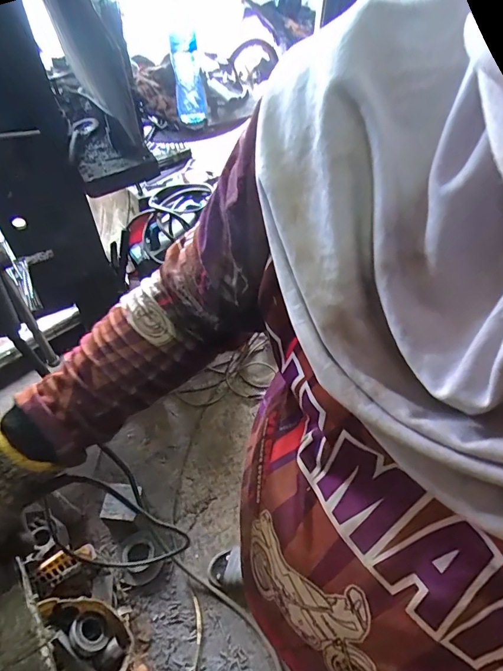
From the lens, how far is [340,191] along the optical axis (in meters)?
0.193

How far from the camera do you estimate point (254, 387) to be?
1.558 metres

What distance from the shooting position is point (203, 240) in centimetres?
30.9

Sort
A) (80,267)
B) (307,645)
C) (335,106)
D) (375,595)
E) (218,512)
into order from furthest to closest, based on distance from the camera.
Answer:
1. (80,267)
2. (218,512)
3. (307,645)
4. (375,595)
5. (335,106)

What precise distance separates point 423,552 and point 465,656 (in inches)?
2.41

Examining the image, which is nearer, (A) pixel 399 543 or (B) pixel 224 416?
(A) pixel 399 543

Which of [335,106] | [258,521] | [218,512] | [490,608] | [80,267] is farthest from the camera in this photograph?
[80,267]

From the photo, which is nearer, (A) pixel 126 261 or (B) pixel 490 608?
(B) pixel 490 608

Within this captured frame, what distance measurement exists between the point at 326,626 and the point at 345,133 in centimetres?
29.4

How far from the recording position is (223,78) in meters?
1.238

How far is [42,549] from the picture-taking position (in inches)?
42.81

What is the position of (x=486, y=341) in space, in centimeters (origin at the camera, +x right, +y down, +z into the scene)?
(8.5, 0.2, 14.8)

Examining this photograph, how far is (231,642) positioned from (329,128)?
4.081 feet

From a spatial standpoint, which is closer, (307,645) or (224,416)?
(307,645)

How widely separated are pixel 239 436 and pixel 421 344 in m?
1.285

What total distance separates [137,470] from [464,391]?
129.0cm

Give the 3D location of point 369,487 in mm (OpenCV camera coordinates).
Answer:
(74, 96, 257)

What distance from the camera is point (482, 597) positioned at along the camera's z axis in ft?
0.720

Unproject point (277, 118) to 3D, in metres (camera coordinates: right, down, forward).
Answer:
(0.014, -0.119, 0.224)

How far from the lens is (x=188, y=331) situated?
0.378 metres

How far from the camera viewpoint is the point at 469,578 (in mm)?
221

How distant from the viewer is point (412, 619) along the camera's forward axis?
9.45 inches

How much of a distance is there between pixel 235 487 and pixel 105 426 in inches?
40.57
